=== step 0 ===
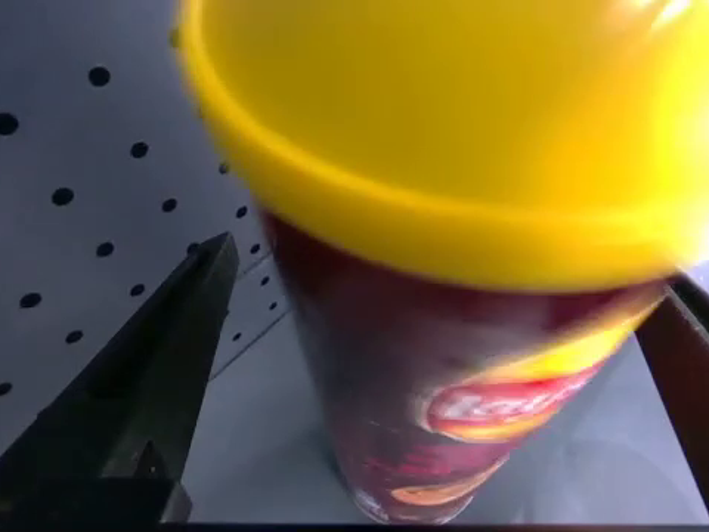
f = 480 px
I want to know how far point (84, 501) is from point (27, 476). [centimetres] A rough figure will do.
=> 1 cm.
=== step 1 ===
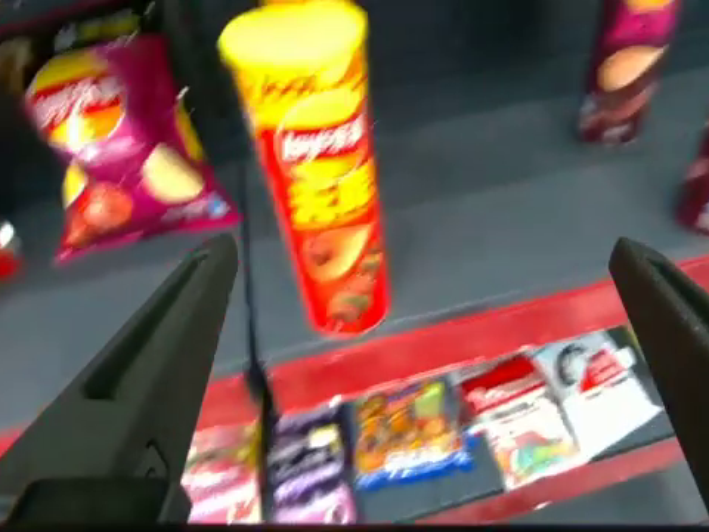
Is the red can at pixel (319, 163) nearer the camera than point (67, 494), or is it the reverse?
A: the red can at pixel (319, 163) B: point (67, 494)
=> B
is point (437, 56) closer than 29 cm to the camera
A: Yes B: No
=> B
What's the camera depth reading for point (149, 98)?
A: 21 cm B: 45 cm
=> B
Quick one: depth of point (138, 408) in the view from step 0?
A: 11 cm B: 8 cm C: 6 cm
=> B
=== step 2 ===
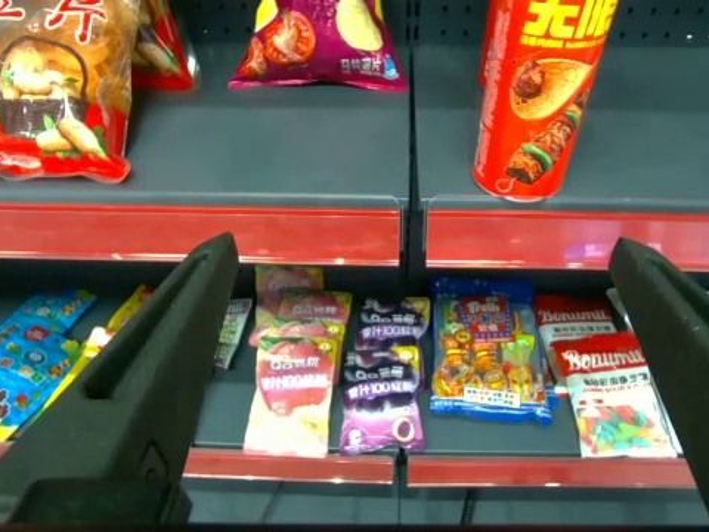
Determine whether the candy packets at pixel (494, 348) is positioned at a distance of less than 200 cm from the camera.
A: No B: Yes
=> B
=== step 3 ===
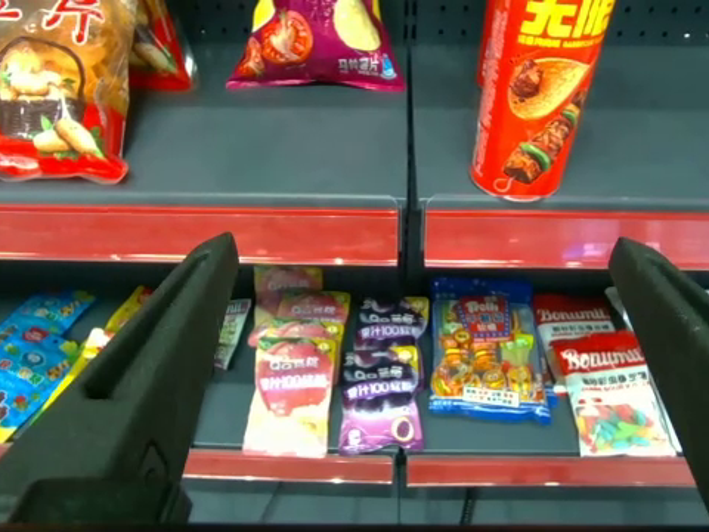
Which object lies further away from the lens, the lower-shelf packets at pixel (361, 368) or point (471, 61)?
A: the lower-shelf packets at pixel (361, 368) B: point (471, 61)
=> A
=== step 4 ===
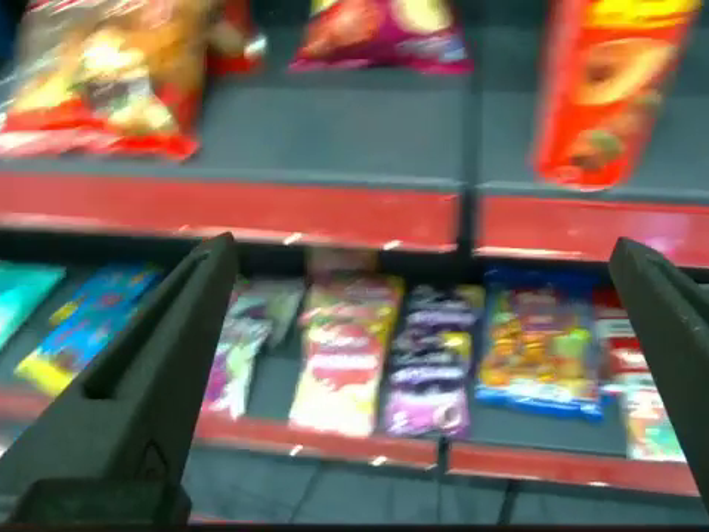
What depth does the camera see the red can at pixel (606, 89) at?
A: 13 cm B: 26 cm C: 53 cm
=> B
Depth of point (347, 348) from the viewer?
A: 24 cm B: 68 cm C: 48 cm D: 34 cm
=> B
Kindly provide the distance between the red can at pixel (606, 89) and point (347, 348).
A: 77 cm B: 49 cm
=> B
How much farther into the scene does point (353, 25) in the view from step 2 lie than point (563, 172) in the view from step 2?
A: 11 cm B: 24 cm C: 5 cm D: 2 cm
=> A
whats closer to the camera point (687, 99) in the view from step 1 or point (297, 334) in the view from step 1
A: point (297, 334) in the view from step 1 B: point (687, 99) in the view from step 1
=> A
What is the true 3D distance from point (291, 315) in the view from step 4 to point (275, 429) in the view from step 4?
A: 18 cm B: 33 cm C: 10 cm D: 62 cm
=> A
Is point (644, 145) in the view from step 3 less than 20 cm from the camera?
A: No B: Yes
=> A
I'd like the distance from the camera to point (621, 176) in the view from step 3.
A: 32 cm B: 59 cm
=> A
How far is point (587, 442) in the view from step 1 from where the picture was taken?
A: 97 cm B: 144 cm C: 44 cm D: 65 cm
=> D
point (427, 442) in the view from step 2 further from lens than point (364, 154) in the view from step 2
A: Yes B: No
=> A
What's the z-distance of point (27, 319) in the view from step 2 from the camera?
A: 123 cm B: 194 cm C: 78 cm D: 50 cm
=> C
